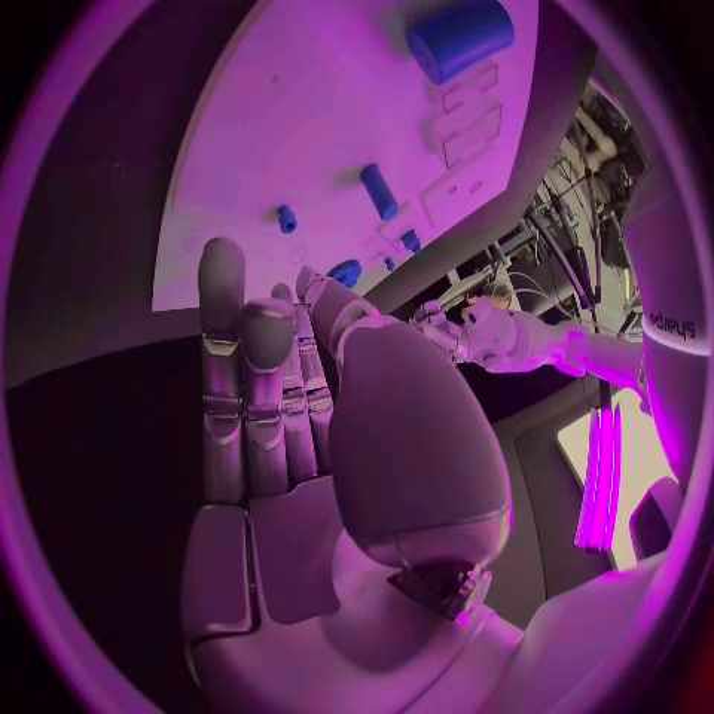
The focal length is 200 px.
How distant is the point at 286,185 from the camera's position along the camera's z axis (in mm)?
123

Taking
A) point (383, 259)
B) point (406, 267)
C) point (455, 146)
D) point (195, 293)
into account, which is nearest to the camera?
point (455, 146)

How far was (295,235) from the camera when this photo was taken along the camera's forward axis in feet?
0.58

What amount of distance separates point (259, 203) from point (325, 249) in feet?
0.35

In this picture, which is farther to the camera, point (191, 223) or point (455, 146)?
point (455, 146)

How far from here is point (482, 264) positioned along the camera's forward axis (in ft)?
4.62

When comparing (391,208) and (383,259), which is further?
(383,259)

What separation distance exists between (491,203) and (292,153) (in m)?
0.40

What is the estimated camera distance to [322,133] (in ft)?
0.33

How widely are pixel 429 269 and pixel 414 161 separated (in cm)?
40.8

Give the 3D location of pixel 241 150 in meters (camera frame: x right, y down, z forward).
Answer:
(-0.065, -0.098, 0.084)

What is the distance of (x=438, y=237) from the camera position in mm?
346

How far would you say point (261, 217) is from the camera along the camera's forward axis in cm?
13.7

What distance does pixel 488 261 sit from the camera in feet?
4.47

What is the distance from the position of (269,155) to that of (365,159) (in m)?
0.08

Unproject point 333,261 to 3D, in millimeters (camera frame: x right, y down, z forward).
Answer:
(-24, -104, 259)

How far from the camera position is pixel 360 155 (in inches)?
5.04

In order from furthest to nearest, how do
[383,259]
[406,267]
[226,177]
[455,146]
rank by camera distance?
[406,267]
[383,259]
[455,146]
[226,177]

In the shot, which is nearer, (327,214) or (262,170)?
(262,170)

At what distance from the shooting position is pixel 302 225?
0.17 meters

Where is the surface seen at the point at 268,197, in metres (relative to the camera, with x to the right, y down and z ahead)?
(-0.062, -0.095, 0.124)

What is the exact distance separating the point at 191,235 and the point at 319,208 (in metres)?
0.11

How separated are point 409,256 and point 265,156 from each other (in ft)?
1.06
